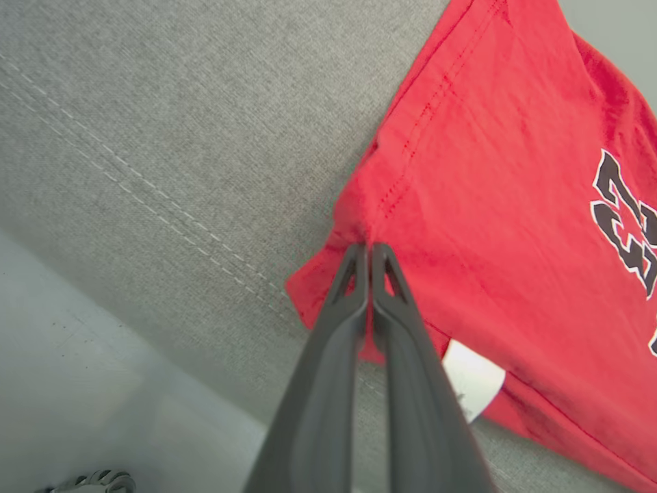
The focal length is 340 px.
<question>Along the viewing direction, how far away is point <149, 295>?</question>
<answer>14.2cm</answer>
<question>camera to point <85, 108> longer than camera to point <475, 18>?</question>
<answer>no</answer>
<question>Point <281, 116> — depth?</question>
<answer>14.2cm</answer>
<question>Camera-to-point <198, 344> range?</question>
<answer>14.4cm</answer>
